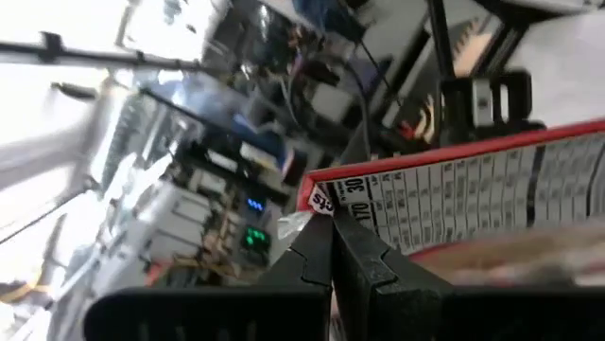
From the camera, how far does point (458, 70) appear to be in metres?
0.703

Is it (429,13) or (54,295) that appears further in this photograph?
(54,295)

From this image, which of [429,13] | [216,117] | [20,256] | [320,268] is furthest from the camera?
[20,256]

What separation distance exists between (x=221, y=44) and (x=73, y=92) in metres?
1.772

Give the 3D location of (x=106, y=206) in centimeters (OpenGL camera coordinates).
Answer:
(-287.6, -48.2, -439.6)

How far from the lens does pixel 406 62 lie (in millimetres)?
907

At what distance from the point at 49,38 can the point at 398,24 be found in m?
2.134

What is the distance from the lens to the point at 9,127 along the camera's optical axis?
2.965 meters

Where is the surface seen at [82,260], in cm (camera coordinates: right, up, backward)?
(-318.8, -125.0, -434.3)

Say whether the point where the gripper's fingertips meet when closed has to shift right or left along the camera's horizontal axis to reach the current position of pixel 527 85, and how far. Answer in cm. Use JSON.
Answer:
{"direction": "right", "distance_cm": 13.8}

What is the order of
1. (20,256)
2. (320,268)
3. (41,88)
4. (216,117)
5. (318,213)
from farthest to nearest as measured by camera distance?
(20,256) → (41,88) → (216,117) → (318,213) → (320,268)

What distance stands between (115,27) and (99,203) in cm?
245.1

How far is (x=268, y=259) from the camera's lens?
5.014 metres

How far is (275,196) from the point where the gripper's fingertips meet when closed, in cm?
99.5

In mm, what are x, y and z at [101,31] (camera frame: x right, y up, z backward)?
(-2038, 1420, -3034)

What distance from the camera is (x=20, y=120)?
304.3cm

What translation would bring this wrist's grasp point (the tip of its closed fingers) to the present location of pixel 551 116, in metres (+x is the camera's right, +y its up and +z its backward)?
(0.347, 0.101, -0.328)

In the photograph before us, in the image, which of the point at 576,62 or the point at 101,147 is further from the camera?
the point at 101,147

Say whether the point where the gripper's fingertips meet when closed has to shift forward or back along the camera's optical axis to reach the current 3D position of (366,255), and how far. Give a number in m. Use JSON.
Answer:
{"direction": "back", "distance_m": 0.039}

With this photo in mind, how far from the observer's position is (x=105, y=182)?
4275 millimetres

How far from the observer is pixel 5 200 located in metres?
3.190

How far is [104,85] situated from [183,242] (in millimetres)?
2428

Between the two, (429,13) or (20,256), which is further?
(20,256)

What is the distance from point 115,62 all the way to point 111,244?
10.053 ft

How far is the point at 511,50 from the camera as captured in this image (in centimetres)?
57.0

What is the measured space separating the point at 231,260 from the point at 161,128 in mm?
2251

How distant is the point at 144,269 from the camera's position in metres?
4.548
